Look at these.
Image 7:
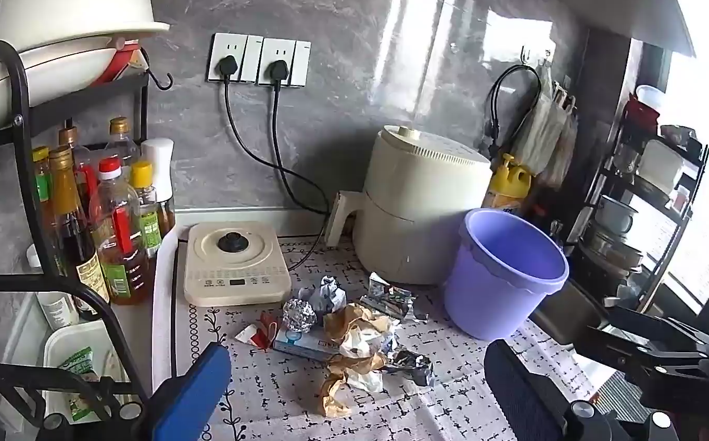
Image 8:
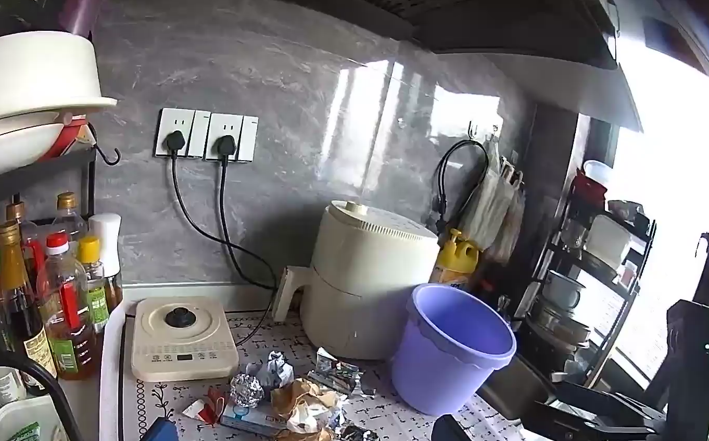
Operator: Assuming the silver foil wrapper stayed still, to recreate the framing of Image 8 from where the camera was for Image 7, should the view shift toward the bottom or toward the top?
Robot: toward the top
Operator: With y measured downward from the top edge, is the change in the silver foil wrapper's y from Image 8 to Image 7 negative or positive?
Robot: negative
